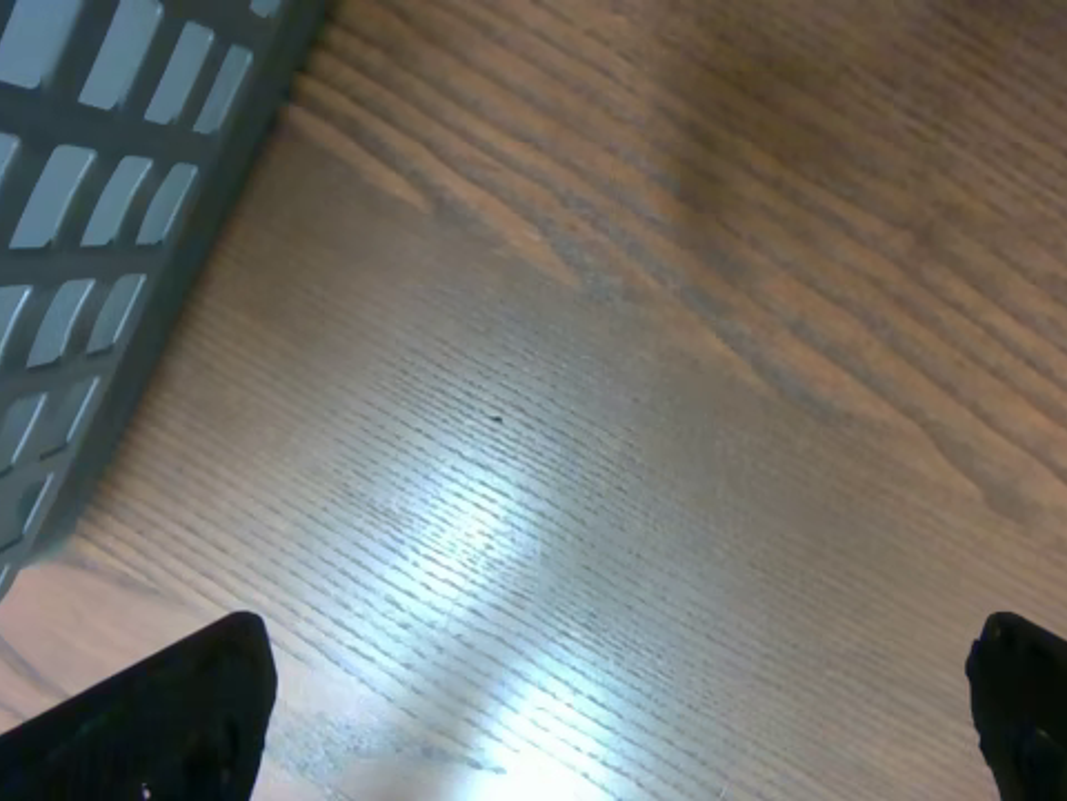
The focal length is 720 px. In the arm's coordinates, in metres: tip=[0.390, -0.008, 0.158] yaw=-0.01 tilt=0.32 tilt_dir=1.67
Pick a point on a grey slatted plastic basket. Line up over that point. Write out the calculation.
Grey slatted plastic basket: at (87, 107)
Spot straight below the gripper: (628, 432)
Gap right in the image ~ -0.117 m
Gap up in the image ~ 0.088 m
Image right, in the arm's axes = (cos(yaw), sin(yaw)) = (cos(-0.01), sin(-0.01)) = (1.000, -0.010)
Image up, in the arm's axes = (-sin(yaw), cos(yaw)) = (0.010, 1.000)
Move = gap right * image right + gap up * image up = -0.117 * (1.000, -0.010) + 0.088 * (0.010, 1.000) = (-0.116, 0.089) m
New position = tip + move = (0.390, -0.008) + (-0.116, 0.089) = (0.274, 0.081) m
Distance to move = sqrt((-0.116)**2 + 0.089**2) = 0.146 m
Lined up to begin with (within 0.02 m)? 0.146 >= 0.02, so no
